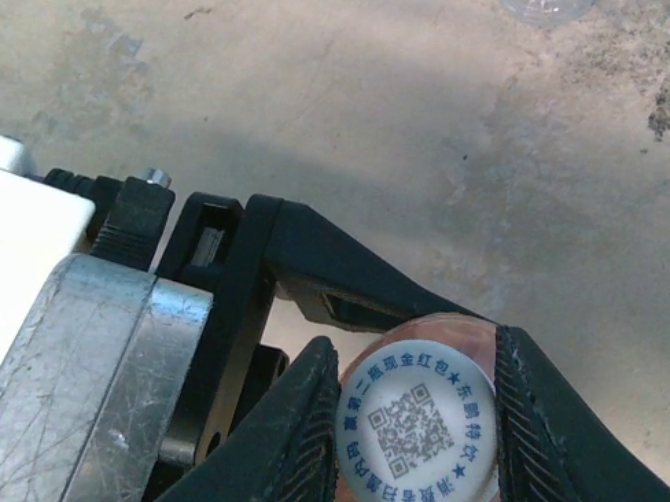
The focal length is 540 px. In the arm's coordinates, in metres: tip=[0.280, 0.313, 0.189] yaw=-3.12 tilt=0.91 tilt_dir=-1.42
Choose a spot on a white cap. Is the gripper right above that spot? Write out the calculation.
White cap: at (415, 409)
Going straight down, the gripper lands at: (418, 362)
Offset right in the image ~ 0.000 m
Offset up in the image ~ -0.007 m
Image right, in the arm's axes = (cos(yaw), sin(yaw)) = (cos(-3.12), sin(-3.12)) = (-1.000, -0.022)
Image up, in the arm's axes = (-sin(yaw), cos(yaw)) = (0.022, -1.000)
Move = offset right * image right + offset up * image up = 0.000 * (-1.000, -0.022) + (-0.007) * (0.022, -1.000) = (0.000, 0.007) m
Goal = tip + move = (0.280, 0.313) + (0.000, 0.007) = (0.280, 0.320) m
Length of the move = sqrt(0.000**2 + 0.007**2) = 0.007 m
Lined up (within 0.02 m)? 0.007 < 0.02, so yes
